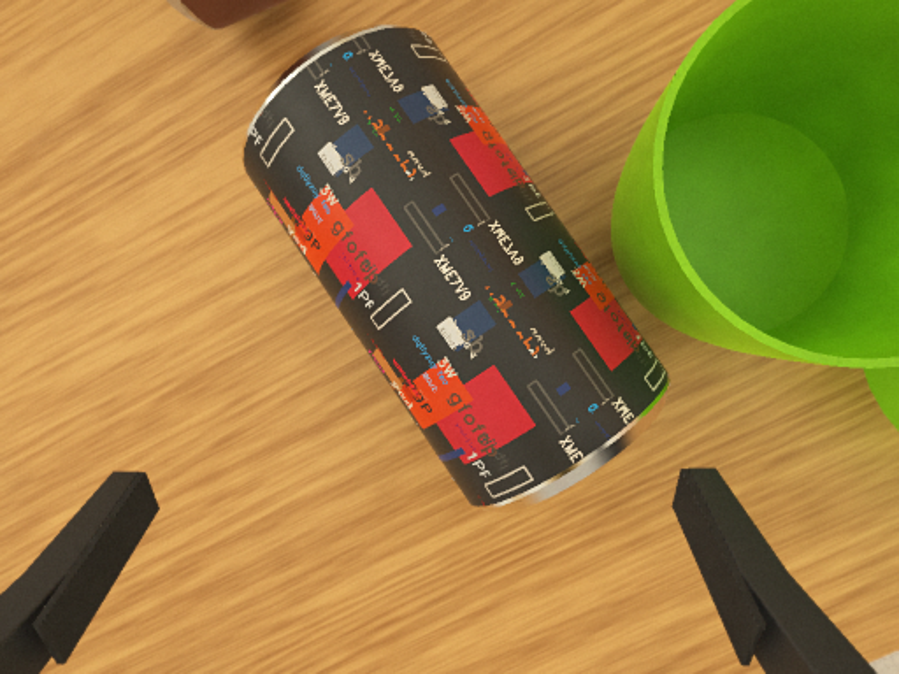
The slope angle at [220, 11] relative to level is 79°.
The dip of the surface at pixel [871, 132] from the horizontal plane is 85°.
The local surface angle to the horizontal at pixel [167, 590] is 0°.
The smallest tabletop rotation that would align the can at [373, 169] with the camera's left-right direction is 55°.
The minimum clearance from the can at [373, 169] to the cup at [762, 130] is 8 mm.
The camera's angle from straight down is 6°.
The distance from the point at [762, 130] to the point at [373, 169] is 130 mm.
